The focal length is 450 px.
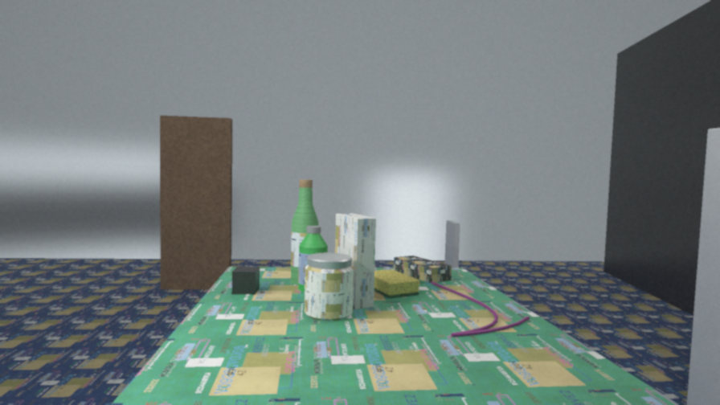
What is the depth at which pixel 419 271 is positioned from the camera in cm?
107.2

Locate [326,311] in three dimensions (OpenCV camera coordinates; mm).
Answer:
(-55, 181, 750)

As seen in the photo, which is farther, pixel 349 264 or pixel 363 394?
pixel 349 264

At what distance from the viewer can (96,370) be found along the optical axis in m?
2.367

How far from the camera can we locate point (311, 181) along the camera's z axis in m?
0.999

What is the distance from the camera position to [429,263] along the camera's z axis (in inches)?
42.96

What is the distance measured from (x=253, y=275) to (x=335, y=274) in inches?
9.17

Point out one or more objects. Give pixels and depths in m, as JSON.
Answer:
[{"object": "box", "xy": [423, 268], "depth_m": 1.062}, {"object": "cube", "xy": [245, 280], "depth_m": 0.903}, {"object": "jar", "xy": [329, 287], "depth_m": 0.747}]

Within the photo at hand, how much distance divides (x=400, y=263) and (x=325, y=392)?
0.642m

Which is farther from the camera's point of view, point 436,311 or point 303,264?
point 303,264

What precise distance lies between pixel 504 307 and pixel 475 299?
57 mm

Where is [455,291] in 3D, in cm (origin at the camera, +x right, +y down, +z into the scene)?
(20.1, 18.7, 95.3)

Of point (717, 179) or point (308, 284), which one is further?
point (717, 179)

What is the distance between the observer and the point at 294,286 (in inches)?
38.56

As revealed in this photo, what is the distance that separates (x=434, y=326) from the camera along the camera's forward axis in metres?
0.744

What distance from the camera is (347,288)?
763 mm

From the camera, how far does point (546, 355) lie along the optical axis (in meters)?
0.636

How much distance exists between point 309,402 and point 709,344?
2144mm
